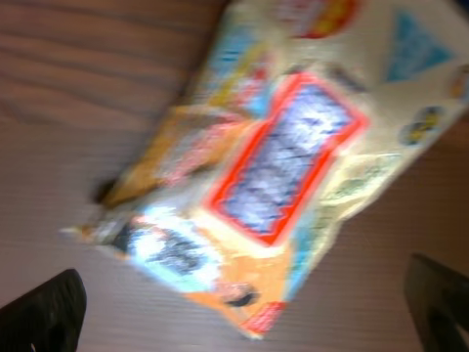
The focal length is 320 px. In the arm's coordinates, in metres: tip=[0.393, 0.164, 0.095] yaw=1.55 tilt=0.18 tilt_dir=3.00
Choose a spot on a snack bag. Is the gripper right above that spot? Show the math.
Snack bag: at (243, 189)
Going straight down, the gripper lands at: (232, 189)
Error right in the image ~ 0.006 m
Error up in the image ~ 0.014 m
Image right, in the arm's axes = (cos(yaw), sin(yaw)) = (cos(1.55), sin(1.55)) = (0.021, 1.000)
Image up, in the arm's axes = (-sin(yaw), cos(yaw)) = (-1.000, 0.021)
Move = error right * image right + error up * image up = 0.006 * (0.021, 1.000) + 0.014 * (-1.000, 0.021) = (-0.014, 0.006) m
New position = tip + move = (0.393, 0.164) + (-0.014, 0.006) = (0.379, 0.170) m
Length of the move = sqrt((-0.014)**2 + 0.006**2) = 0.015 m
Lined up (within 0.02 m)? 0.015 < 0.02, so yes
